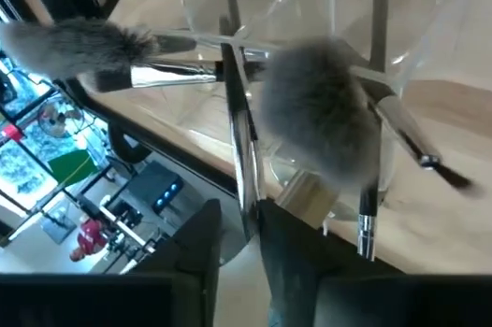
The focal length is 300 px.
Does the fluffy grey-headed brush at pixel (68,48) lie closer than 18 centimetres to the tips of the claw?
yes
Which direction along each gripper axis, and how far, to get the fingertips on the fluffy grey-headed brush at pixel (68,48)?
7.3 centimetres left / 5.7 centimetres up / 4.3 centimetres forward
